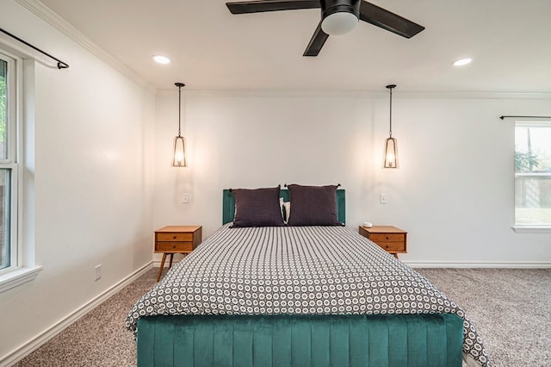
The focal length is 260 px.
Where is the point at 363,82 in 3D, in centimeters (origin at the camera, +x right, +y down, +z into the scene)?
(104, -119, 309)

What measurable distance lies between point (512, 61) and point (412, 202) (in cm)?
176

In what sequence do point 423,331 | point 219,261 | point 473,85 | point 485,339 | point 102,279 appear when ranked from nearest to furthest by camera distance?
point 423,331 → point 219,261 → point 485,339 → point 102,279 → point 473,85

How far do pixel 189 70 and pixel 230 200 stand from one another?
154cm

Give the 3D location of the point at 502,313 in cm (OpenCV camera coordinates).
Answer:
(194, 111, 224)

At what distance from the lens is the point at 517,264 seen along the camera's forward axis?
11.1ft

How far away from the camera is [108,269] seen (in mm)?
2551

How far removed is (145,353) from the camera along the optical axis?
129 centimetres

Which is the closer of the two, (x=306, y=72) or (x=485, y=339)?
(x=485, y=339)

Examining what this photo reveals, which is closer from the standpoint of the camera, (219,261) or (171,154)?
(219,261)

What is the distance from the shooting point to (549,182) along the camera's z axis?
3.44 meters

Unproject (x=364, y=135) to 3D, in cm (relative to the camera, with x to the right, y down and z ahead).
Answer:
(117, -63, 344)

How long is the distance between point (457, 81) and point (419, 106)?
18.9 inches

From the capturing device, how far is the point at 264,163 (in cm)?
343

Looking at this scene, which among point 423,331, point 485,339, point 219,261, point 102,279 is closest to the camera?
point 423,331

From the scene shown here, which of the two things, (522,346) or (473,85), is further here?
(473,85)

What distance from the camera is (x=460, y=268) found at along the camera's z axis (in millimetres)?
3355

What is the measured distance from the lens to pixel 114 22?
77.0 inches

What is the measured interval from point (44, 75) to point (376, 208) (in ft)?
11.6

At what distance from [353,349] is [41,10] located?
112 inches

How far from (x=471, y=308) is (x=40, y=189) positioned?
3.57 meters

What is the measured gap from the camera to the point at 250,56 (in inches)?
96.4

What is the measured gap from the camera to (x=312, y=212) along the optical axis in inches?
114
